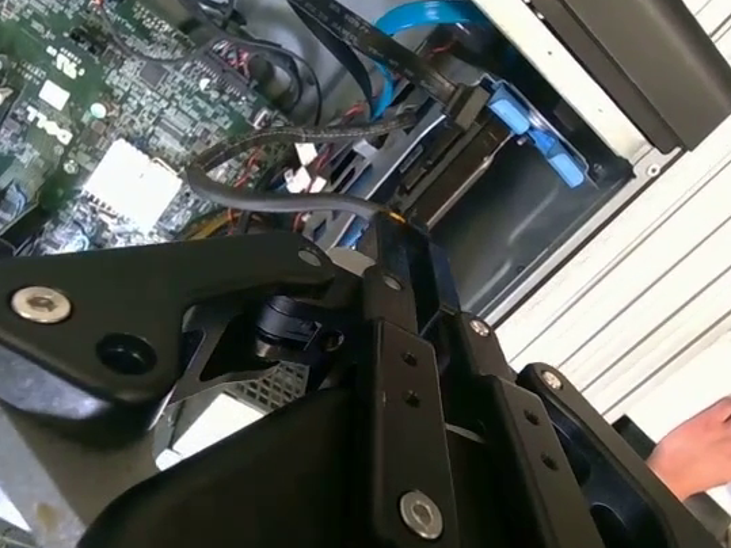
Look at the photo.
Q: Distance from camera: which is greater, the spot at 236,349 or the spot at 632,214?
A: The spot at 632,214
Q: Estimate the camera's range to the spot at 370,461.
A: Approximately 2.8 inches
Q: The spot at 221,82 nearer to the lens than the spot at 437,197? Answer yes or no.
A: No
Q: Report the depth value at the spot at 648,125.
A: Approximately 7.4 inches
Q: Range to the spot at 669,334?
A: Approximately 17.3 inches
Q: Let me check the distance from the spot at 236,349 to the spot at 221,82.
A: Approximately 9.7 inches
